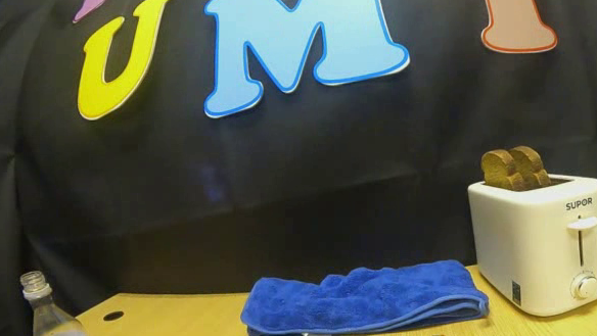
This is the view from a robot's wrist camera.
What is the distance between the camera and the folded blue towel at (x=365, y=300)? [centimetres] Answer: 38.7 centimetres, roughly.
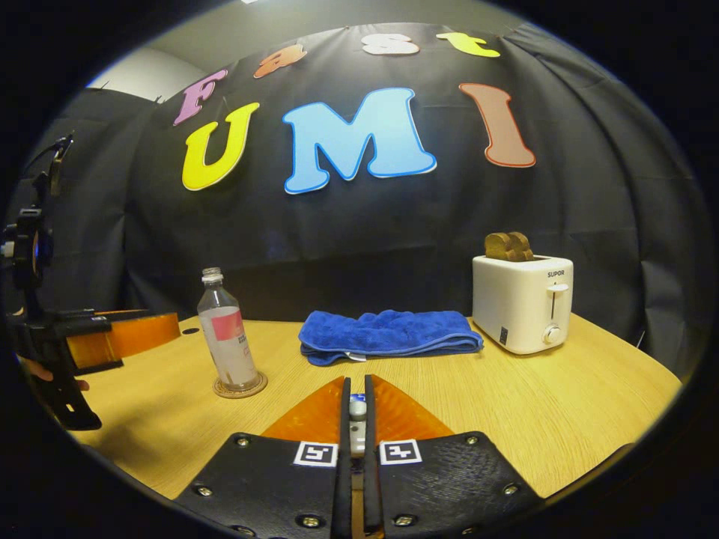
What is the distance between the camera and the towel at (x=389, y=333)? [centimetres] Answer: 41.4 centimetres, roughly.
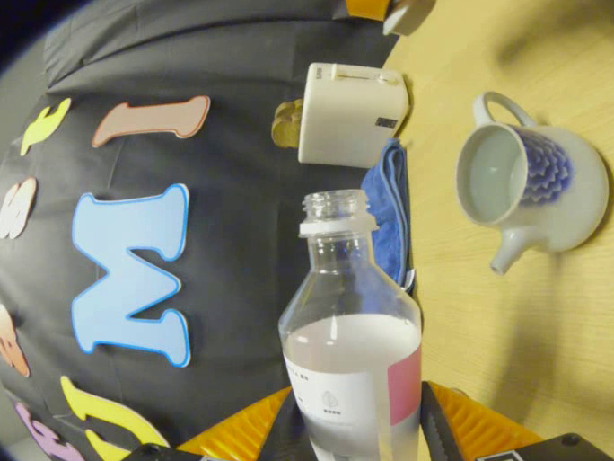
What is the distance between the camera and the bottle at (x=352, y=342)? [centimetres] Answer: 8.4 centimetres, roughly.
